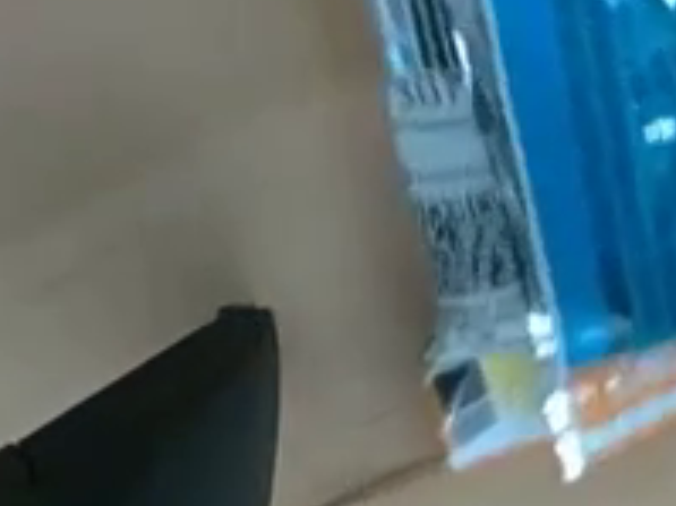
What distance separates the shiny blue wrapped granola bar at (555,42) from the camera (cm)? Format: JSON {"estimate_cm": 8.5}
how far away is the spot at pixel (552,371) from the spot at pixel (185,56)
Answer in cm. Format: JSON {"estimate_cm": 4.4}
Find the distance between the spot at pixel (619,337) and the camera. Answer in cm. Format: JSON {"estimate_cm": 9.5}
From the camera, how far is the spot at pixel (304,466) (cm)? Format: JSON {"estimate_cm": 11.5}
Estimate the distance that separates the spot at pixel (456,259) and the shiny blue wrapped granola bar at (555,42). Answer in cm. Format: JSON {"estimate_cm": 2.1}
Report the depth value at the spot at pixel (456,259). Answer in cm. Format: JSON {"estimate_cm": 9.6}
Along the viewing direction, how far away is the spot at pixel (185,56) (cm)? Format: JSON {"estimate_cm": 10.4}
